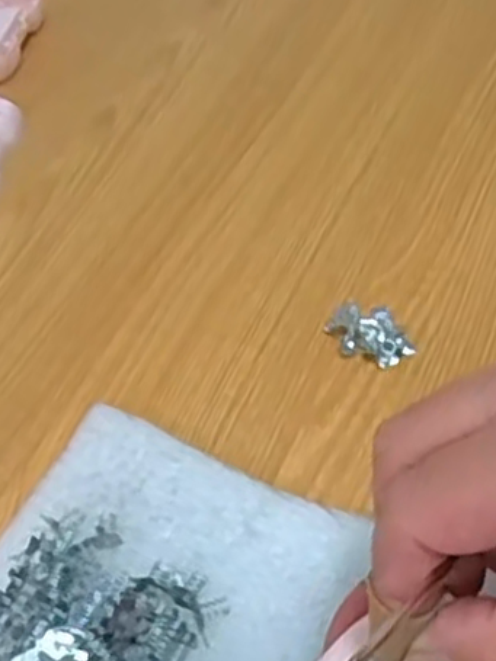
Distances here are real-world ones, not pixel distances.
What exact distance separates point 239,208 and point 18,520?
0.627 ft

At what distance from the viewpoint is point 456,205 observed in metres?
0.424

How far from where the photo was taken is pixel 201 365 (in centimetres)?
37.8

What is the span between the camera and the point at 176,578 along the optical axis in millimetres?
303

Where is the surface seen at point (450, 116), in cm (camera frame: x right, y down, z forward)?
(11.0, -11.6, 47.0)

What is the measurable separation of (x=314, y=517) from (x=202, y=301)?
13.0 cm

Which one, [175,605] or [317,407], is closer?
[175,605]

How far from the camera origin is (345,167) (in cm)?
45.3

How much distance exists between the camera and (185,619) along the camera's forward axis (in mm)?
292

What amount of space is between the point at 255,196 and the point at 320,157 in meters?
0.043

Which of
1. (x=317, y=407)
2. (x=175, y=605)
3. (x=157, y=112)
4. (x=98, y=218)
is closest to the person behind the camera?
(x=175, y=605)

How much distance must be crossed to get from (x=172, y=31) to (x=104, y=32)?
4.9 centimetres

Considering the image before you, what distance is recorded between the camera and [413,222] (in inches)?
16.54

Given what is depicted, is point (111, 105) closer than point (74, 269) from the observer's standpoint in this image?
No

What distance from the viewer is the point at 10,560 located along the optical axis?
1.032 ft

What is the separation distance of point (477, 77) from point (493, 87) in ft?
0.041

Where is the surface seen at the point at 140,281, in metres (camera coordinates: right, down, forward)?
(-0.050, -0.023, 0.418)

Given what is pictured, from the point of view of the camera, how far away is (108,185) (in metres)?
0.473

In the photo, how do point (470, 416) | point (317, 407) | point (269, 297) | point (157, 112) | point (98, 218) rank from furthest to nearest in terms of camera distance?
point (157, 112), point (98, 218), point (269, 297), point (317, 407), point (470, 416)

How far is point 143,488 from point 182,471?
0.61 inches

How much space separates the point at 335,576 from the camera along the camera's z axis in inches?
11.72

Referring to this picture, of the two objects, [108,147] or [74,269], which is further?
[108,147]

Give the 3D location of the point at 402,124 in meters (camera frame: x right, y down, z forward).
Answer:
(0.084, -0.113, 0.473)
